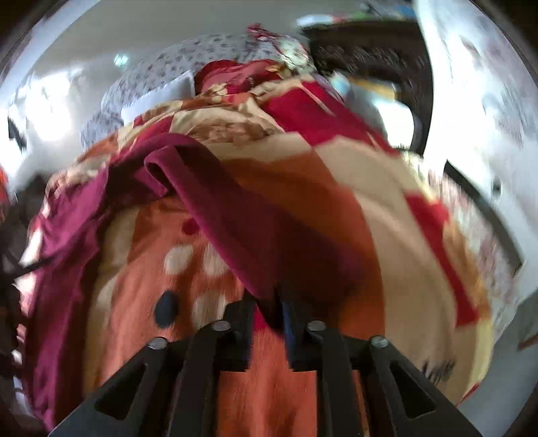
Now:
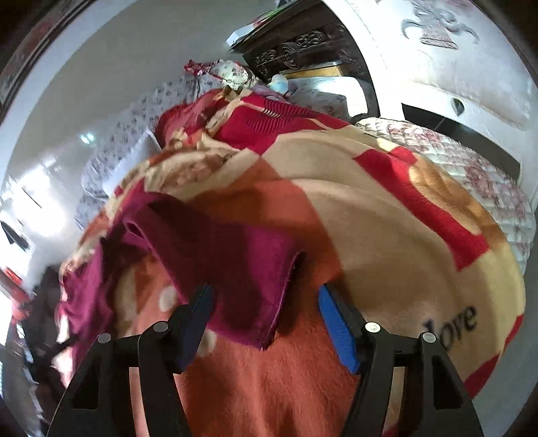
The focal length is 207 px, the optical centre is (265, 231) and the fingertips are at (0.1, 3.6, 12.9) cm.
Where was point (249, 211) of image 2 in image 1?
[293, 200]
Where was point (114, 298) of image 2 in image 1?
[106, 235]
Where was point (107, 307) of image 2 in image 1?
[95, 242]
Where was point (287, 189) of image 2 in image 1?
[342, 196]
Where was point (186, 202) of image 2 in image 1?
[221, 162]
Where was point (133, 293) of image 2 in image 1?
[130, 237]
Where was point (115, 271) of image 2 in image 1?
[114, 206]
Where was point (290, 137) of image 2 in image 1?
[350, 144]
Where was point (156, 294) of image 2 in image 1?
[162, 249]
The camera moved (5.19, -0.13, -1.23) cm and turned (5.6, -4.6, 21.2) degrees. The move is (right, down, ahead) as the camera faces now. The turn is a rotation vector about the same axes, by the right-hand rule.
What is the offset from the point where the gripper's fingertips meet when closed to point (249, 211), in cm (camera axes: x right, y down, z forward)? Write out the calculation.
Match in image 1: (293, 200)
Lens distortion: small
Without the rotation = (293, 200) rotated by (-5.6, 4.6, -21.2) degrees = (300, 209)
Parallax in x = 300 - 249 = 51 px
Pixels from centre = 300 - 265 = 35 px
Depth = (focal length * move right - pixels from centre * move ahead) / parallax = (207 * 5.19 - 35 * (-1.23)) / 51 = (1074.33 - (-43.05)) / 51 = 1117.38 / 51 = 21.9 cm
Right of the camera = (x - centre x) * depth / focal length = (249 - 265) * 21.9 / 207 = -1.7 cm
Down from the camera = (y - centre y) * depth / focal length = (211 - 231) * 21.9 / 207 = -2.1 cm
Offset = (right, down, depth) - fingertips = (-1.7, -2.1, 21.9) - (0.1, 3.6, 12.9) = (-1.8, -5.7, 9.0) cm
Is that point where the fingertips would close? no
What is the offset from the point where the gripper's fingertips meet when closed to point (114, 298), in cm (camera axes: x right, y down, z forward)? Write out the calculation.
Match in image 1: (106, 235)
Lens distortion: too large to triangulate
Estimated depth: about 24.1 cm
Right of the camera: about -22.9 cm
Down from the camera: about 10.2 cm
Offset = (right, down, depth) - fingertips = (-22.9, 10.2, 24.1) - (0.1, 3.6, 12.9) = (-23.0, 6.6, 11.2) cm
Is that point where the fingertips would close? no
